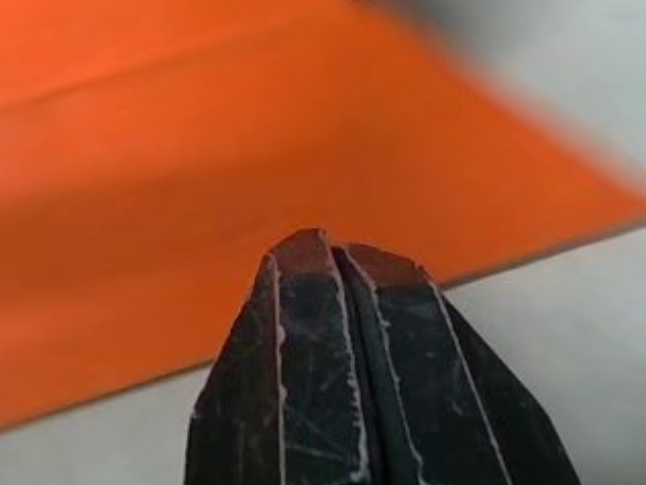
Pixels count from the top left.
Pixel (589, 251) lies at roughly 0.114 m from the camera.
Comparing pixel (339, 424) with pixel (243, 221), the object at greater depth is pixel (243, 221).
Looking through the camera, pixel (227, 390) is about 0.071 m away.
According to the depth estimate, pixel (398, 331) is 0.074 m from the camera.
